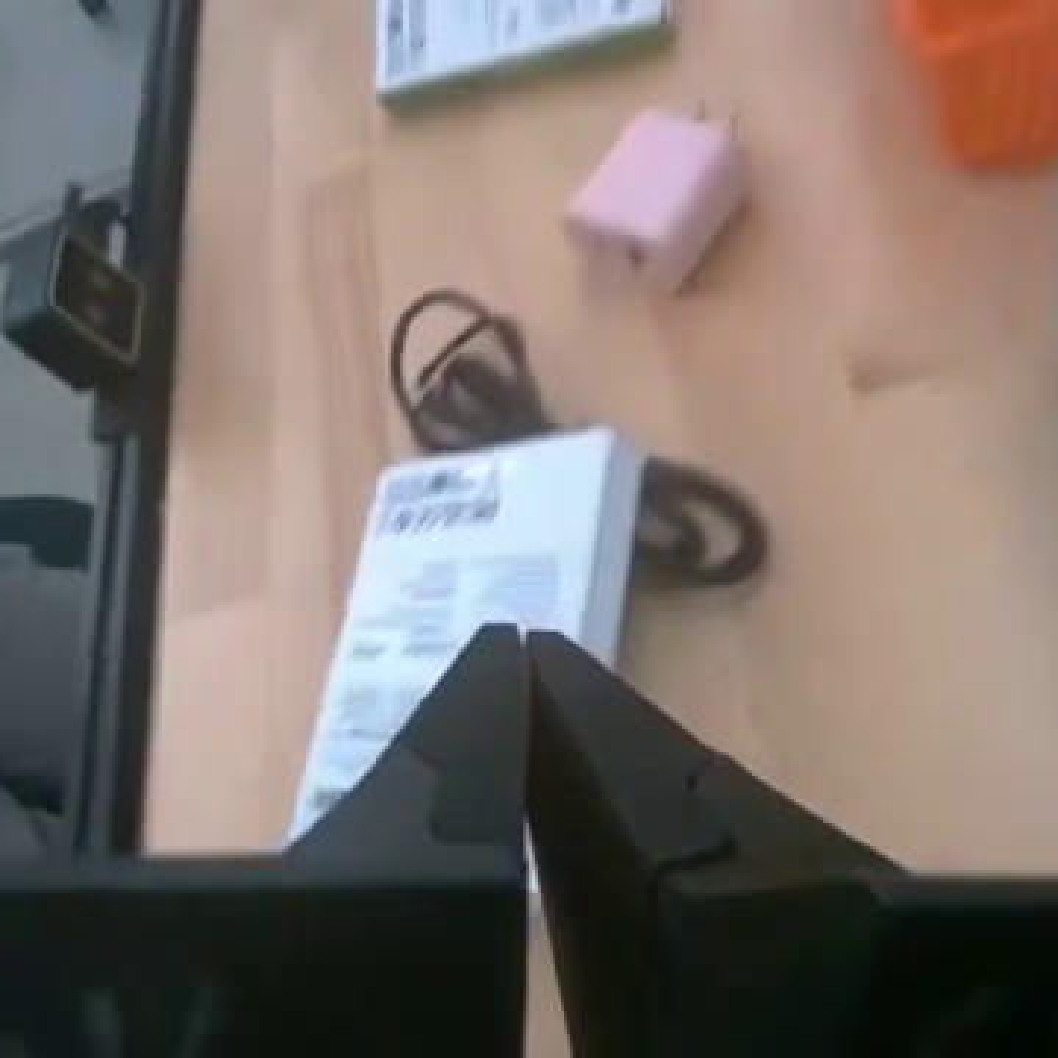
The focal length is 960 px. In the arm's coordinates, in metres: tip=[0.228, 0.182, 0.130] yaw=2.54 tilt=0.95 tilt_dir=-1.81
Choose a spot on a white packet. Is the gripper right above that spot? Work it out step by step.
White packet: pixel (462, 601)
Spot straight below the gripper: (753, 871)
Offset right in the picture ≈ -0.062 m
Offset up in the picture ≈ 0.070 m
Picture right, in the arm's axes = (cos(yaw), sin(yaw)) = (cos(2.54), sin(2.54)) = (-0.824, 0.566)
Picture up, in the arm's axes = (-sin(yaw), cos(yaw)) = (-0.566, -0.824)
Move = offset right * picture right + offset up * picture up = -0.062 * (-0.824, 0.566) + 0.070 * (-0.566, -0.824) = (0.011, -0.093) m
Target = tip + move = (0.228, 0.182) + (0.011, -0.093) = (0.239, 0.089) m
Length of the move = sqrt(0.011^2 + (-0.093)^2) = 0.094 m
Lined up (within 0.02 m)? 0.094 >= 0.02, so no
